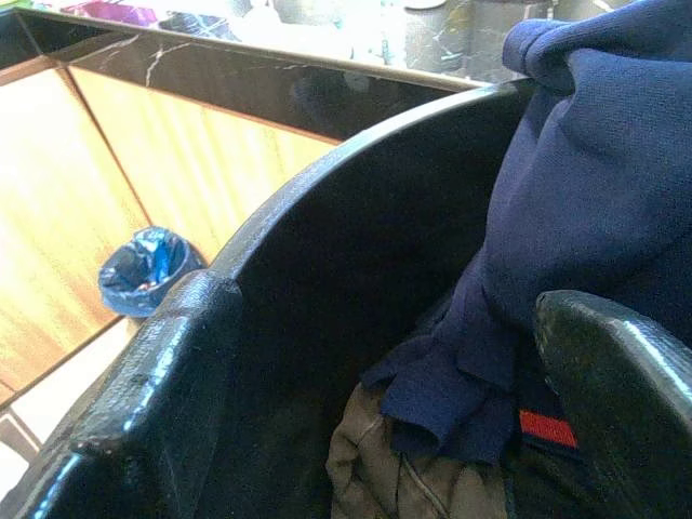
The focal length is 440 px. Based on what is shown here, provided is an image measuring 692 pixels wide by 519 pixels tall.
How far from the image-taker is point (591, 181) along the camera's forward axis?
0.456 ft

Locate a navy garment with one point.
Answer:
(585, 161)

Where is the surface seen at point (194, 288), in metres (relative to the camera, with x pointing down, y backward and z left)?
(0.006, -0.087, 0.031)

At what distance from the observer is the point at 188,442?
0.067m

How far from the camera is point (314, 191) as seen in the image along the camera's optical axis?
0.169 m

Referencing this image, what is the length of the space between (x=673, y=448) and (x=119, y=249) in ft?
3.514

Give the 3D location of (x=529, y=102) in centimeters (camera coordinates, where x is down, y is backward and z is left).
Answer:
(-7.3, -20.5, -8.3)

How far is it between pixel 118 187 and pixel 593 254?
101.6cm

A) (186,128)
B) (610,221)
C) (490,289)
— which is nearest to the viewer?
(610,221)

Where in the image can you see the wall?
(357, 249)

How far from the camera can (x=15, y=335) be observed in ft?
3.063

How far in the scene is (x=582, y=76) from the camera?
13.8 cm

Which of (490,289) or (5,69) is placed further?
(5,69)

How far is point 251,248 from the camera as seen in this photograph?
144mm

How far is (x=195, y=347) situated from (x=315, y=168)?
119 mm

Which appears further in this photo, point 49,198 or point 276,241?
point 49,198

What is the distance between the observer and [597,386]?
8.0 centimetres

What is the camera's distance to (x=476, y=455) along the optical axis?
0.692 feet
